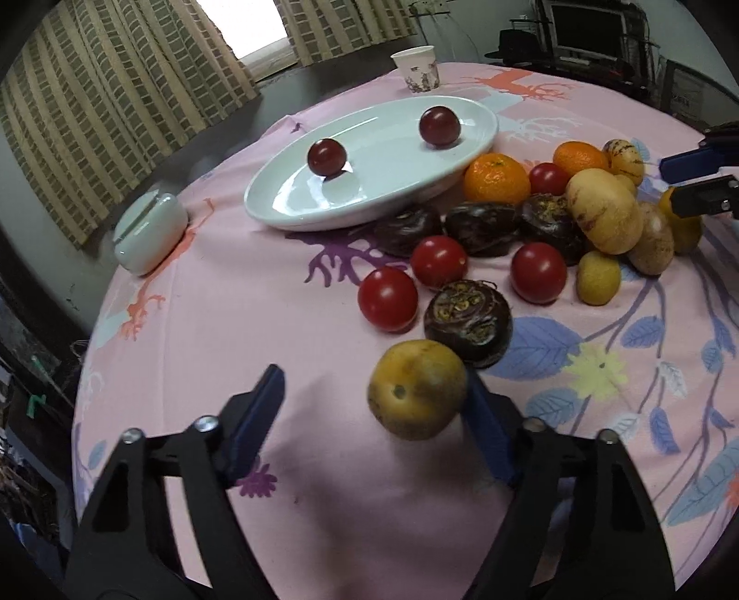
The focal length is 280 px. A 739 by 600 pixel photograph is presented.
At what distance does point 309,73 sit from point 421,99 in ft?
2.645

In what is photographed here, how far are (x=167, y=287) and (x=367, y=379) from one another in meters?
0.271

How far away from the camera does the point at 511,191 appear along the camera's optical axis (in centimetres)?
14.7

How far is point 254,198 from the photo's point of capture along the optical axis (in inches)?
10.00

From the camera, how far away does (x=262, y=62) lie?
709mm

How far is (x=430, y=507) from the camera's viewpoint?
8.8 cm

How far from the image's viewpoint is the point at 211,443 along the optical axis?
63 millimetres

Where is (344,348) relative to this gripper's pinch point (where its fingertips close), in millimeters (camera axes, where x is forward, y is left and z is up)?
(21, 13, 5)

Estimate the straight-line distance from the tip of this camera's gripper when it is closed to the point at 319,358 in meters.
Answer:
0.035

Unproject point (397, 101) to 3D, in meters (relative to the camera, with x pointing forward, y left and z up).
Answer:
(0.308, -0.036, 0.250)

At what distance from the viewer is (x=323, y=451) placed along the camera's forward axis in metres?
0.117

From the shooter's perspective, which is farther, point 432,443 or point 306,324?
point 306,324

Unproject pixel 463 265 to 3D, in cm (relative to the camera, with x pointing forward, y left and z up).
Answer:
(13.6, -4.7, 1.4)

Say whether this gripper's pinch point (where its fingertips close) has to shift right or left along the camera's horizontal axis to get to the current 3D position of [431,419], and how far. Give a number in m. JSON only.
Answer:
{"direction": "right", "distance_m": 0.022}

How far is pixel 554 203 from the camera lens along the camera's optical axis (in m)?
0.132

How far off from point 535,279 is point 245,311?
186mm

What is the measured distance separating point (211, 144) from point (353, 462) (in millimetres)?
1079

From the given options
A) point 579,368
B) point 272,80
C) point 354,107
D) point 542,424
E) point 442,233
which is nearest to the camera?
point 542,424

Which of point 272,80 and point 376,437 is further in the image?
point 272,80

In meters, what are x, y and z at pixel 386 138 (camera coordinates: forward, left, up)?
(0.298, -0.020, 0.182)

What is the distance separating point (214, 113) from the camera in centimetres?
67.8

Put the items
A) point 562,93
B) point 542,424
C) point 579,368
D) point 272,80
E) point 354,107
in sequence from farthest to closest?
point 272,80, point 354,107, point 562,93, point 579,368, point 542,424

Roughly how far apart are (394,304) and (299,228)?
0.331 feet

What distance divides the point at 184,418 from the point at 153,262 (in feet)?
0.931

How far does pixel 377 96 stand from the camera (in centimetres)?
43.2

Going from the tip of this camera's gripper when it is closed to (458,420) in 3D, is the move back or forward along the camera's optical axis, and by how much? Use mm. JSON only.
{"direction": "back", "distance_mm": 22}

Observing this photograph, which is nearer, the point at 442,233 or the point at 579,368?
the point at 579,368
